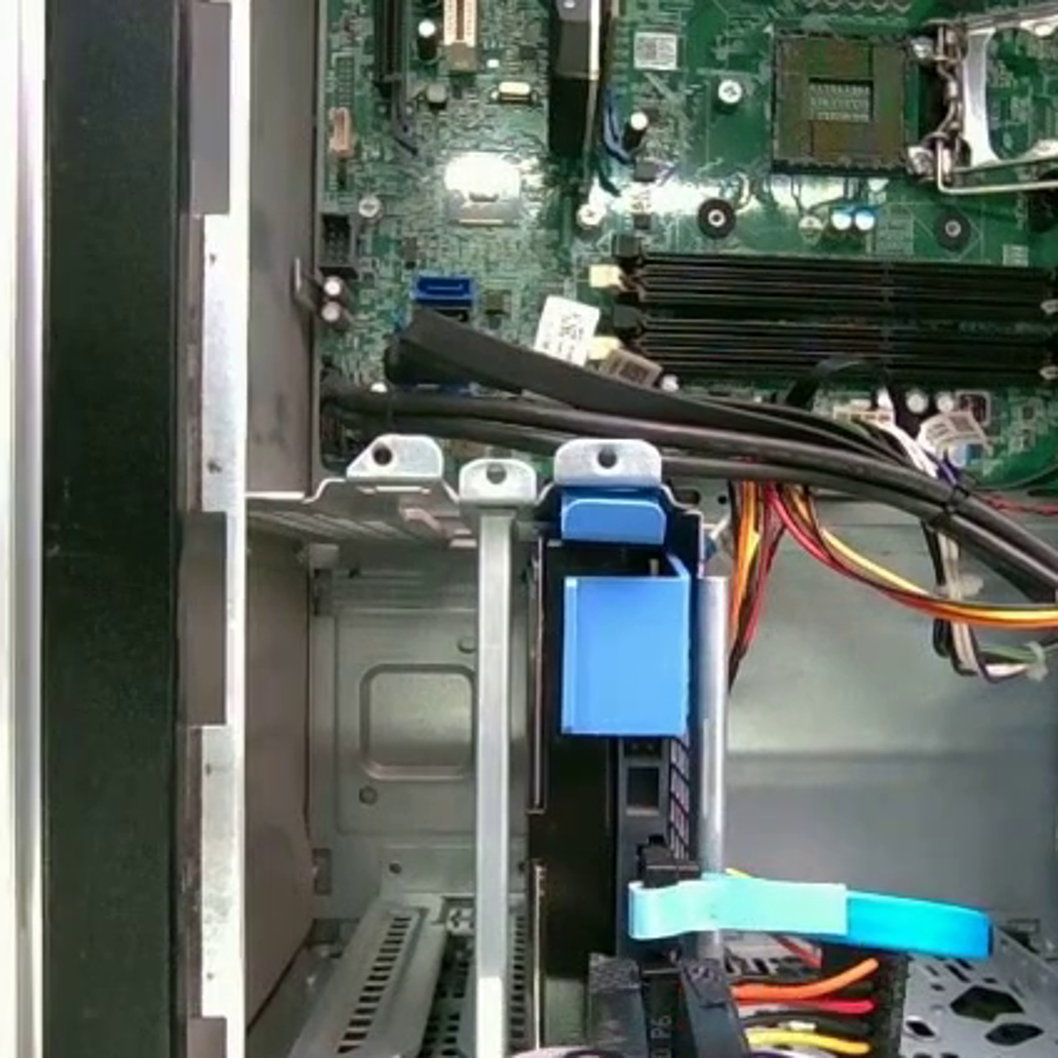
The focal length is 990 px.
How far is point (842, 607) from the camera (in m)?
0.326
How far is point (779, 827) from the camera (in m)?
0.324
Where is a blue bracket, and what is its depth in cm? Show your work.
Pixel: (712, 904)
Edges: (629, 904), (990, 924)
Apparent size = √((990 − 629)² + (924 − 904)²) = 362 px
True size ≈ 6.1 cm
Distance = focal length × true size / apparent size = 990 × 6.1 / 362 = 16.7 cm
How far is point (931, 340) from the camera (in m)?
0.301
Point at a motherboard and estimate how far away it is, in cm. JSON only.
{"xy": [679, 168], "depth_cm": 30.1}
